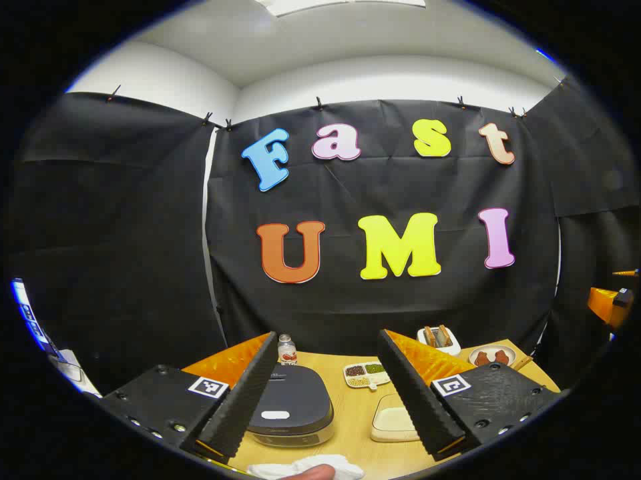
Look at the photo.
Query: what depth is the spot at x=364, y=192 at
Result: Close to 83.7 cm.
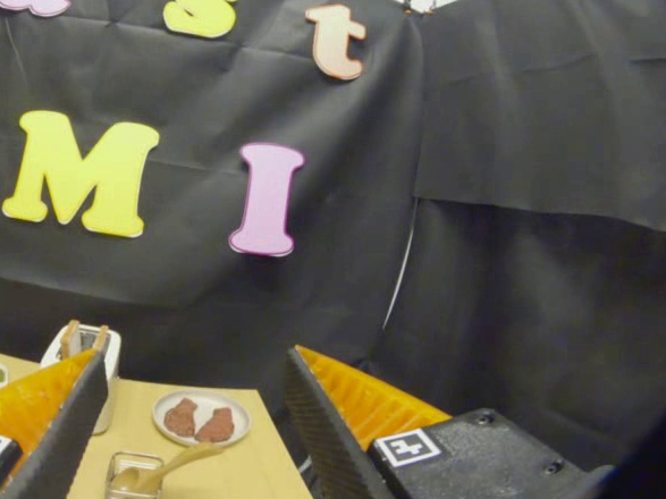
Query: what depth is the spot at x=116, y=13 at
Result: Close to 63.2 cm.
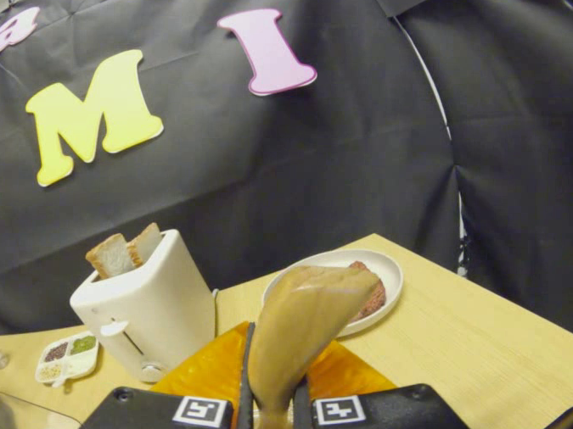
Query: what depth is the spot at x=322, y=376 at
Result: Close to 8.8 cm.
